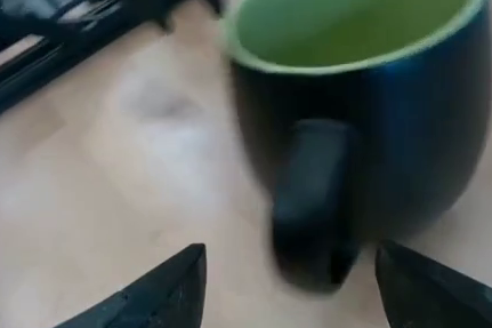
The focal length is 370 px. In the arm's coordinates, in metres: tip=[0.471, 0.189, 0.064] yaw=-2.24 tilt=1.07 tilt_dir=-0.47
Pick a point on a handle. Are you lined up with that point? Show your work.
Handle: at (307, 191)
Going straight down, the gripper lands at: (295, 260)
Gap right in the image ~ 0.009 m
Gap up in the image ~ 0.010 m
Image right, in the arm's axes = (cos(yaw), sin(yaw)) = (cos(-2.24), sin(-2.24)) = (-0.620, -0.784)
Image up, in the arm's axes = (-sin(yaw), cos(yaw)) = (0.784, -0.620)
Move = gap right * image right + gap up * image up = 0.009 * (-0.620, -0.784) + 0.010 * (0.784, -0.620) = (0.002, -0.013) m
Target = tip + move = (0.471, 0.189) + (0.002, -0.013) = (0.473, 0.176) m
Length of the move = sqrt(0.002**2 + (-0.013)**2) = 0.013 m
Lined up (within 0.02 m)? 0.013 < 0.02, so yes
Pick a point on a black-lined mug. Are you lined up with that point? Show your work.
Black-lined mug: at (398, 97)
Going straight down, the gripper lands at: (295, 260)
Gap right in the image ~ 0.038 m
Gap up in the image ~ 0.037 m
Image right, in the arm's axes = (cos(yaw), sin(yaw)) = (cos(-2.24), sin(-2.24)) = (-0.620, -0.784)
Image up, in the arm's axes = (-sin(yaw), cos(yaw)) = (0.784, -0.620)
Move = gap right * image right + gap up * image up = 0.038 * (-0.620, -0.784) + 0.037 * (0.784, -0.620) = (0.005, -0.053) m
Target = tip + move = (0.471, 0.189) + (0.005, -0.053) = (0.476, 0.136) m
Length of the move = sqrt(0.005**2 + (-0.053)**2) = 0.053 m
Lined up (within 0.02 m)? 0.053 >= 0.02, so no
